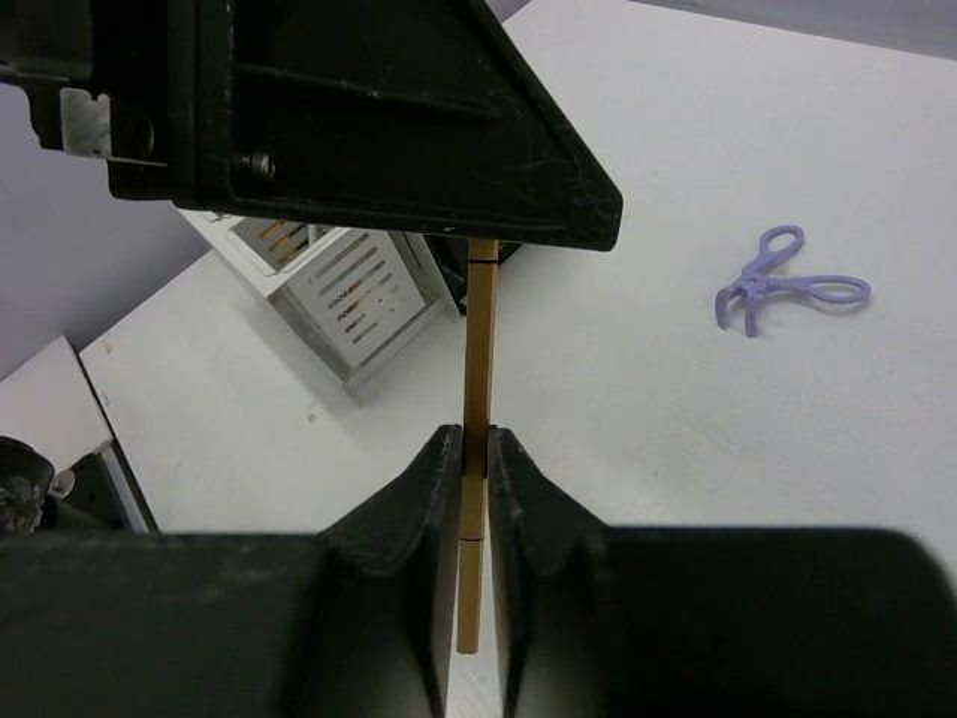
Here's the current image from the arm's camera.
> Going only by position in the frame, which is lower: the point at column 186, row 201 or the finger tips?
The finger tips.
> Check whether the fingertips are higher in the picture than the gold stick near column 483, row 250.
No.
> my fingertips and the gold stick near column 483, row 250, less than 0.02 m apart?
No.
